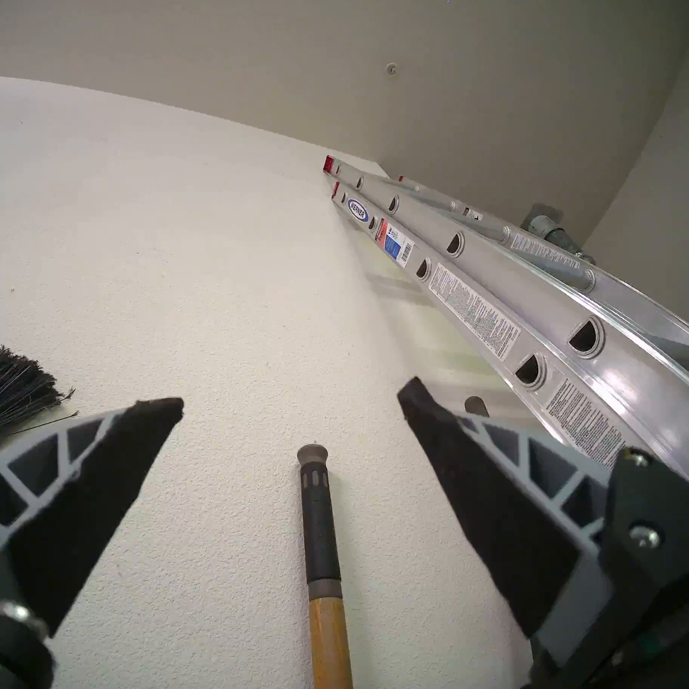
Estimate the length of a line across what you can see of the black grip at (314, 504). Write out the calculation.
Physical span ~ 13.6 cm
Opposite edges: (310, 461), (323, 579)
Span in pixels = sqrt((323 - 310)**2 + (579 - 461)**2) = 119 px
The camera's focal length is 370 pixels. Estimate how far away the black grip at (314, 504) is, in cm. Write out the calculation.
Depth = focal length * physical span / span in pixels = 370 * 13.6 / 119 = 42.3 cm
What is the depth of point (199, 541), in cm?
37.9
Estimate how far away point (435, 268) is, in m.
0.643
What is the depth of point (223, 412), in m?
0.521
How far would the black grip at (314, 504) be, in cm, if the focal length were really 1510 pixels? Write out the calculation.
Depth = focal length * physical span / span in pixels = 1510 * 13.6 / 119 = 172.6 cm
